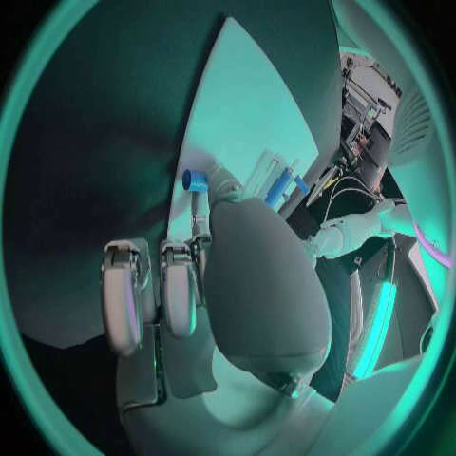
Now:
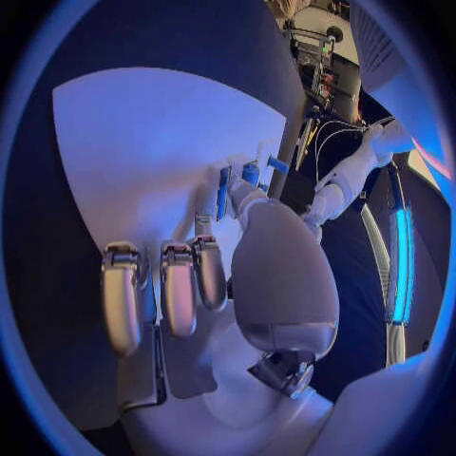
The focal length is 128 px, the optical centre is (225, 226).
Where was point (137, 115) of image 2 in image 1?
[252, 82]
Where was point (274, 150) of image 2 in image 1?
[302, 172]
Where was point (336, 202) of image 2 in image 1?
[336, 245]
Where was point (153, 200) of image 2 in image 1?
[229, 143]
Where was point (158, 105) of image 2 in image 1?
[263, 87]
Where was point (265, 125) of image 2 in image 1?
[304, 148]
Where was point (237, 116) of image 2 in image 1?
[293, 129]
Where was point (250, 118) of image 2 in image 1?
[298, 135]
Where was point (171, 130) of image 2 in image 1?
[261, 108]
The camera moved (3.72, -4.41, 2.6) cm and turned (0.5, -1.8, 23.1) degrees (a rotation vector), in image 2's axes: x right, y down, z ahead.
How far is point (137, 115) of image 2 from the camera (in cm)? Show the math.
Same point in image 1: (252, 82)
Lens distortion: too large to triangulate
Depth by eye ≈ 5.4 cm
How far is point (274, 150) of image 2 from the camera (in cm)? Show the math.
Same point in image 1: (302, 172)
Lens distortion: too large to triangulate
Depth by eye ≈ 26.9 cm
